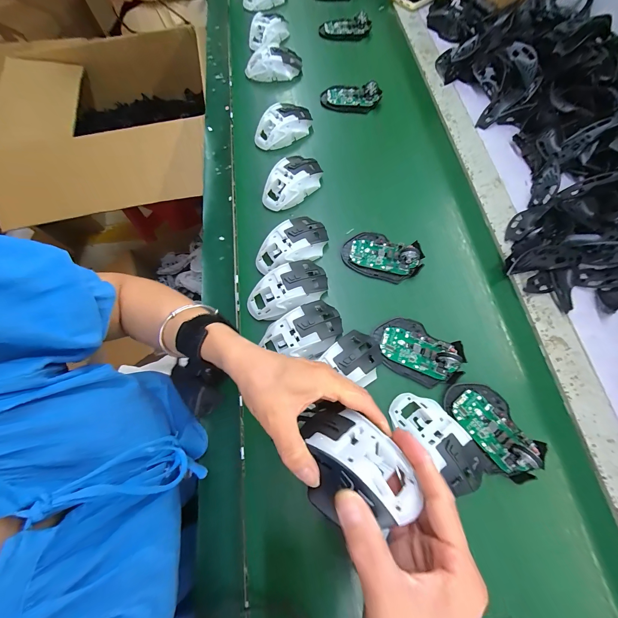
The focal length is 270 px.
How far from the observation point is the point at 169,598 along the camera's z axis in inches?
8.05

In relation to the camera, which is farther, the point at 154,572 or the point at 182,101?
the point at 182,101

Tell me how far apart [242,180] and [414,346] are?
1.342 feet

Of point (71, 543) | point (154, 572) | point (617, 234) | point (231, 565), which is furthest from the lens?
point (617, 234)

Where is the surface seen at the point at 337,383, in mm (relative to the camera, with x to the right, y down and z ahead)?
(23, 59, 217)

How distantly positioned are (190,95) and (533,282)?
3.492 ft

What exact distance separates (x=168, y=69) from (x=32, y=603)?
1.117 m

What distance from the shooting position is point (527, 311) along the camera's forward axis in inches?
15.19

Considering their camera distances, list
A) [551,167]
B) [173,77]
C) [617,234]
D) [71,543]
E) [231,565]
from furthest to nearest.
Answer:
[173,77]
[551,167]
[617,234]
[231,565]
[71,543]

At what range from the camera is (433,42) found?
0.599 m

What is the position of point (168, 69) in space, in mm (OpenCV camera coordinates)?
(-413, -707, 800)

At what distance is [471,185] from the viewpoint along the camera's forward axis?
465 mm

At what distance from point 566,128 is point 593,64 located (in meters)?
0.111

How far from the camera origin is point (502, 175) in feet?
1.558

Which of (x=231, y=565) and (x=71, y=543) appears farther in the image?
(x=231, y=565)

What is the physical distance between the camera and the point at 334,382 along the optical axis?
216 millimetres

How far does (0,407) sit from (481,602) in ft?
0.992

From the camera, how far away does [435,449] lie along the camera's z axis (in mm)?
293

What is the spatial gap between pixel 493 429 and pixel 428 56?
2.421 feet

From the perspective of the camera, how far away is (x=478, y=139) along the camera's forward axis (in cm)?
50.8

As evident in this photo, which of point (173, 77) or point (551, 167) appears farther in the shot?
point (173, 77)

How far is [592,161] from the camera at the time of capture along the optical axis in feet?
1.470

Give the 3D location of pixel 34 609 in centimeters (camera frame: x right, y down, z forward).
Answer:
(-14.2, 15.5, 14.0)
